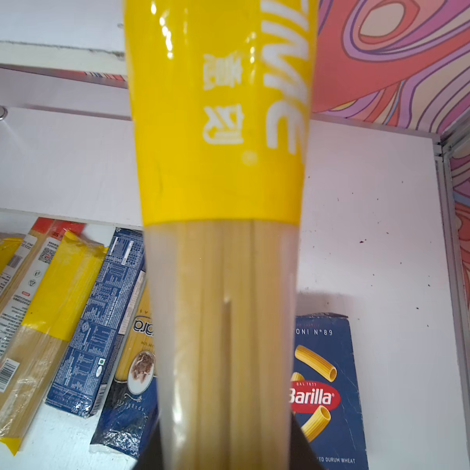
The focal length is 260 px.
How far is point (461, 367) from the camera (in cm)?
43.6
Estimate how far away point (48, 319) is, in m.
0.42
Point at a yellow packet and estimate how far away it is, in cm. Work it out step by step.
Position in the image: (13, 397)
Endpoints: (17, 332), (61, 356)
Apparent size = √((61 - 17)² + (356 - 332)²) = 50 px
True size ≈ 7.8 cm
Distance = focal length · true size / apparent size = 260 · 7.8 / 50 = 40.6 cm
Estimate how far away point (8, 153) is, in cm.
47.9
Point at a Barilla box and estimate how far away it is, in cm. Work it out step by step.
Position in the image: (81, 379)
Endpoints: (82, 313), (125, 330)
Apparent size = √((125 - 82)² + (330 - 313)²) = 46 px
True size ≈ 7.1 cm
Distance = focal length · true size / apparent size = 260 · 7.1 / 46 = 40.1 cm
